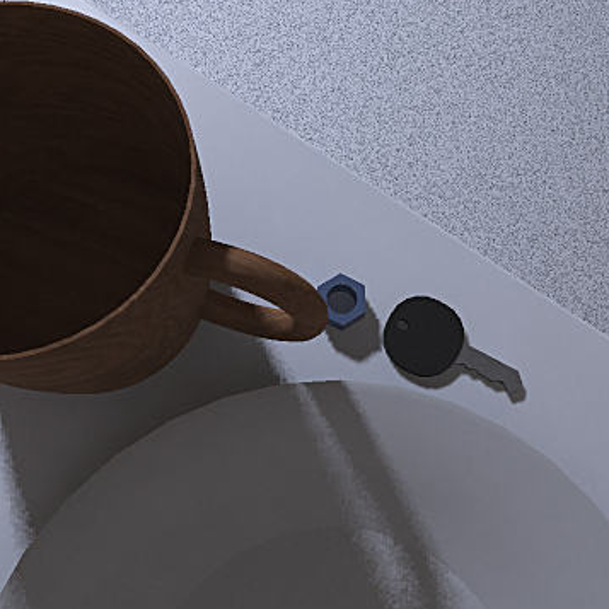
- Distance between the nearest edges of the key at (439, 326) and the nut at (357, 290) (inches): 0.3
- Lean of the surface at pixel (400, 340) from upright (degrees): 90
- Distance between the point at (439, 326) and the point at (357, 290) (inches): 1.2
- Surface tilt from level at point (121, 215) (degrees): 0
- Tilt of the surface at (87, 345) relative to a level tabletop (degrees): 90
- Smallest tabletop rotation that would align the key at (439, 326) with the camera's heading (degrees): 62
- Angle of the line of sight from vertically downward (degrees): 16
